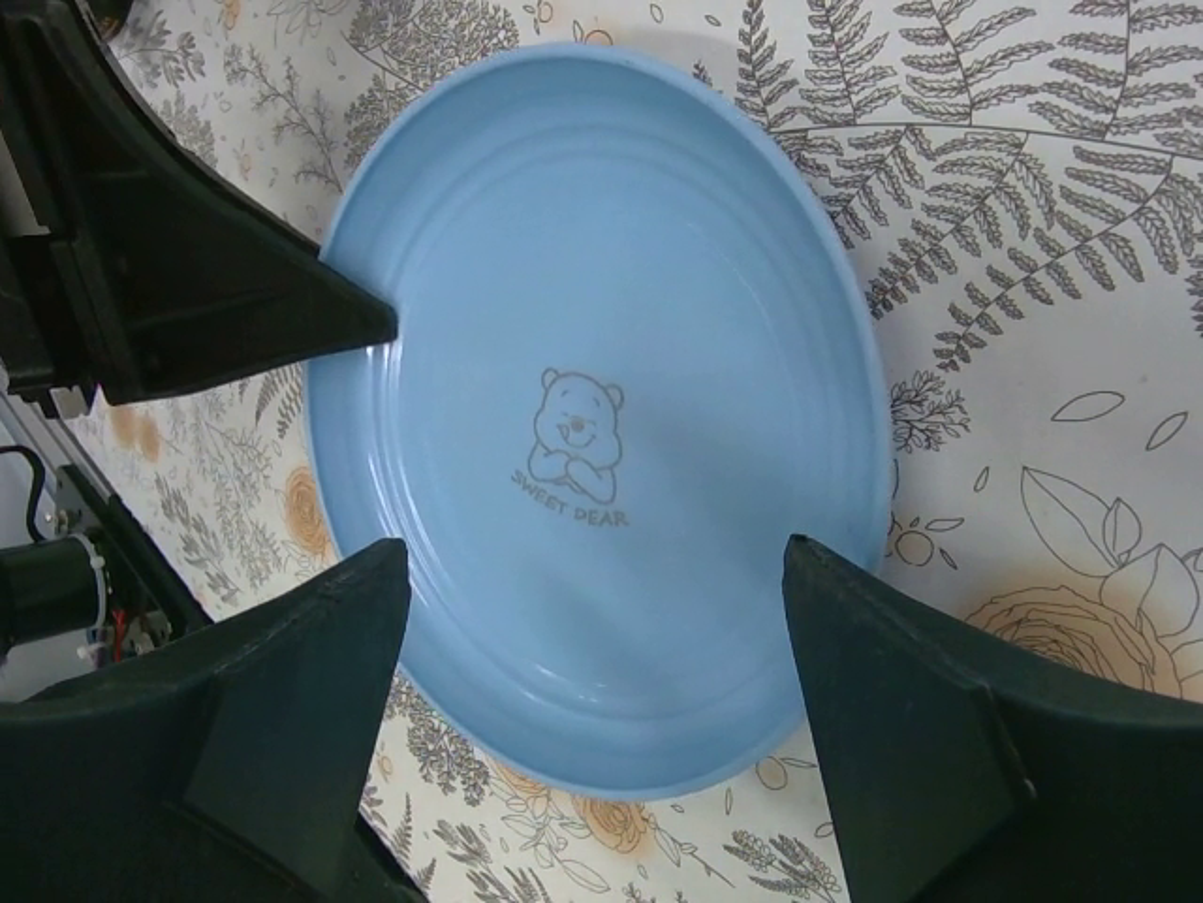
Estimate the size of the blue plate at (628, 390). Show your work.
True size ≈ 19.1 cm
Edges: (516, 51), (681, 792)
Apparent size = sqrt((681 - 516)^2 + (792 - 51)^2) = 759 px
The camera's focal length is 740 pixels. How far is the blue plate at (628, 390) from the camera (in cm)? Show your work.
Distance from the camera = focal length * true size / apparent size = 740 * 19.1 / 759 = 18.6 cm
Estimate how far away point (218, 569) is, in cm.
39.6
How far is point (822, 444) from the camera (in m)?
0.17
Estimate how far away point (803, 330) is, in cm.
16.8
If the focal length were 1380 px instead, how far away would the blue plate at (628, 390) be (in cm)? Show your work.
Distance from the camera = focal length * true size / apparent size = 1380 * 19.1 / 759 = 34.7 cm
